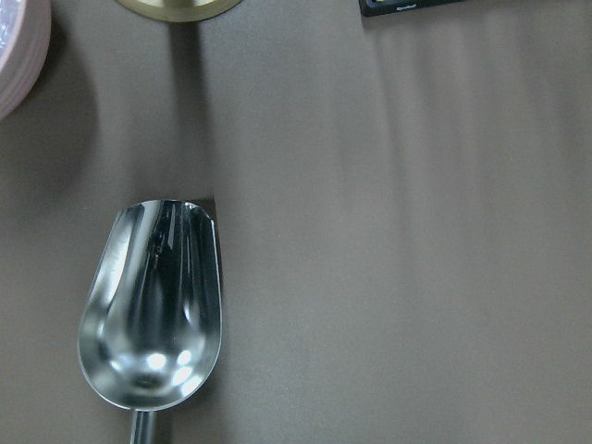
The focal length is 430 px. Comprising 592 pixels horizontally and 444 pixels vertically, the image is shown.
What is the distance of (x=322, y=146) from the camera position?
1.111ft

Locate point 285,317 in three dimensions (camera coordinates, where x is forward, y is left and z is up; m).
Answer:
(0.339, 0.009, -0.077)

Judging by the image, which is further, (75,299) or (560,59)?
(560,59)

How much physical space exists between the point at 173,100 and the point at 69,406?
0.816 feet

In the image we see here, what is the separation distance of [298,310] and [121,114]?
20.4cm

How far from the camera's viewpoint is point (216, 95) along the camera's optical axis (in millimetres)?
332

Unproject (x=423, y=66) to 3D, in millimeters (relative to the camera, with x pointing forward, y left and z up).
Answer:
(343, -101, 124)

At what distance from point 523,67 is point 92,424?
44.4 cm

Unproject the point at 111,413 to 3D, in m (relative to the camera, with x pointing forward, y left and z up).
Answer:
(0.330, 0.144, -0.149)

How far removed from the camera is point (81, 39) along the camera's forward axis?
32.4cm

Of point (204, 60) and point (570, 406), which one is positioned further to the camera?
point (570, 406)

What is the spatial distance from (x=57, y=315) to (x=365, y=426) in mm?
257

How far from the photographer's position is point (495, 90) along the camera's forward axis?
34.8 cm

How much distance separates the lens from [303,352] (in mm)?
341

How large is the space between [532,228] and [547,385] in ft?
0.434

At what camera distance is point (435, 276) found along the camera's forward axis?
347mm

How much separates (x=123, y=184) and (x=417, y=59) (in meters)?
0.252

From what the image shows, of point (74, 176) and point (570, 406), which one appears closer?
point (74, 176)

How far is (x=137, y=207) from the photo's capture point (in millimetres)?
310

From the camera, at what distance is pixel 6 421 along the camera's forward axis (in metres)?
0.324

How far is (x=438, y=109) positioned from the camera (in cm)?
34.5
